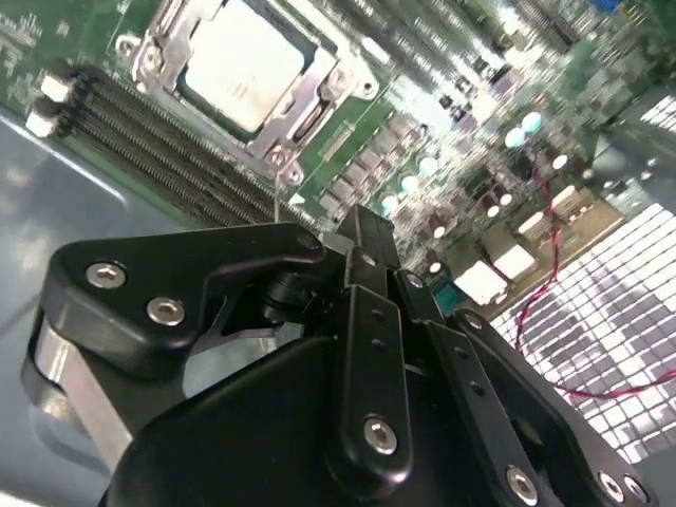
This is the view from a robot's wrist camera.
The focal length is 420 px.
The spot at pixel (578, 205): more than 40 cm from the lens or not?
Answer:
No.
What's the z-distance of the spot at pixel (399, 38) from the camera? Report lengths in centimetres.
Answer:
Approx. 18.1 cm.
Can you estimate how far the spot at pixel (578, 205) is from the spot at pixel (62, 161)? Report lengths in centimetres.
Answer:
Approx. 25.7 cm.
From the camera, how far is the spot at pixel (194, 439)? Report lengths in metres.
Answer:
Approx. 0.058 m.
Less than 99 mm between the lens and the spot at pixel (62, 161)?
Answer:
No.
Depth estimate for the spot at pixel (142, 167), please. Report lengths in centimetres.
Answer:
Approx. 21.7 cm.
